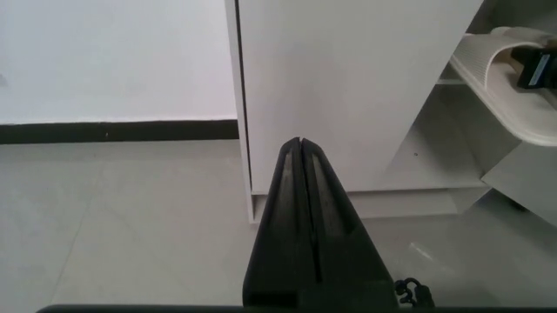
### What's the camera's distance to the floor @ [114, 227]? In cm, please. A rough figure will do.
I'd say 69 cm.

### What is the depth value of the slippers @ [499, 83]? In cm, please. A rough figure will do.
Roughly 39 cm.

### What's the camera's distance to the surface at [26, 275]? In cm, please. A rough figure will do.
It's roughly 62 cm from the lens.

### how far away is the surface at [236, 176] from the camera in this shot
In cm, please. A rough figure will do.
77 cm.

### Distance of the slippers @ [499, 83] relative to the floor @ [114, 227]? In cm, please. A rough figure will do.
Approximately 81 cm.

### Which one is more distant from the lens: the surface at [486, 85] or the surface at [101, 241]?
Looks like the surface at [101, 241].

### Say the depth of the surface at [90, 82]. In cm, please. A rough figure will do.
68 cm.

